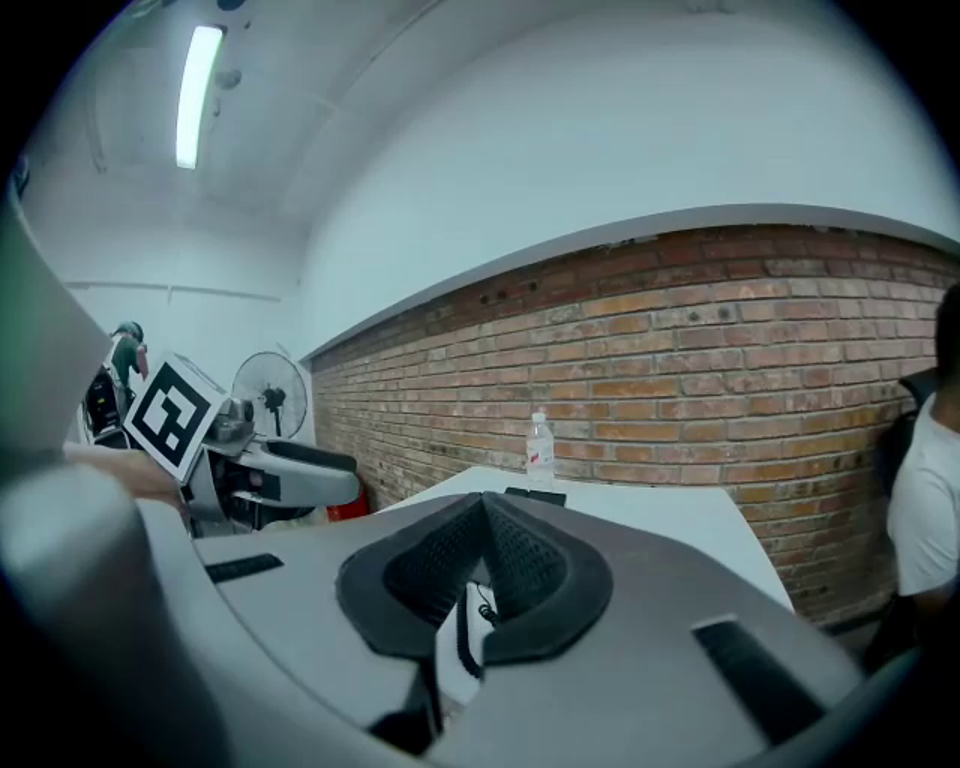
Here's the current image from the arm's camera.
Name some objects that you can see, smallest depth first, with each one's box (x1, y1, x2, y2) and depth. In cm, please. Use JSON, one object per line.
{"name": "clear plastic bottle", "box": [526, 411, 555, 492], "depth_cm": 52.9}
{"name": "red bucket", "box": [327, 484, 369, 522], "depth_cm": 126.0}

